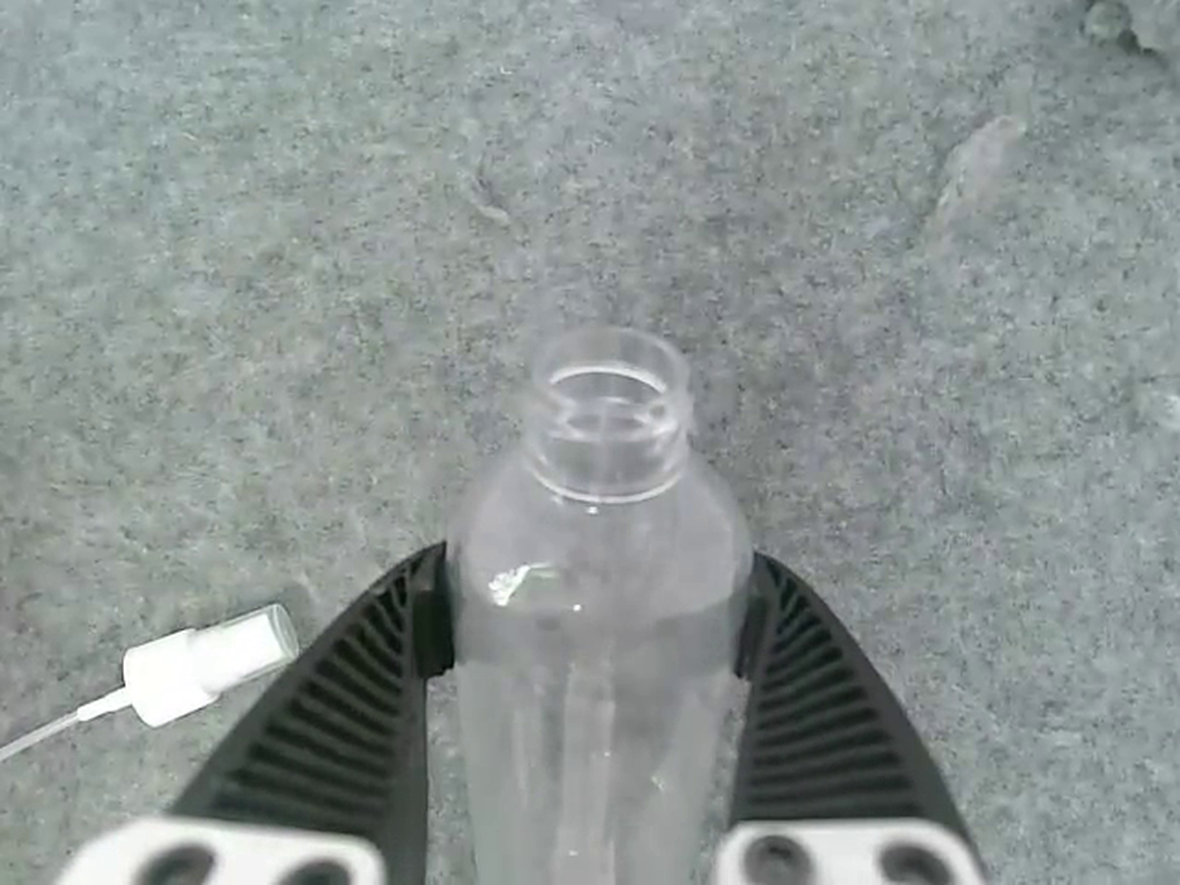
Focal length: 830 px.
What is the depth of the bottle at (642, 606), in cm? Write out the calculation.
Real span ≈ 4.3 cm
Edge pixels: (456, 606), (743, 606)
Apparent span = 743 − 456 = 287 px
Distance = focal length × real span ÷ apparent span = 830 × 4.3 ÷ 287 = 12.4 cm
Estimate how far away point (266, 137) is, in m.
0.29
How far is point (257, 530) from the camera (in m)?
0.26
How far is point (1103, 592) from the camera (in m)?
0.26
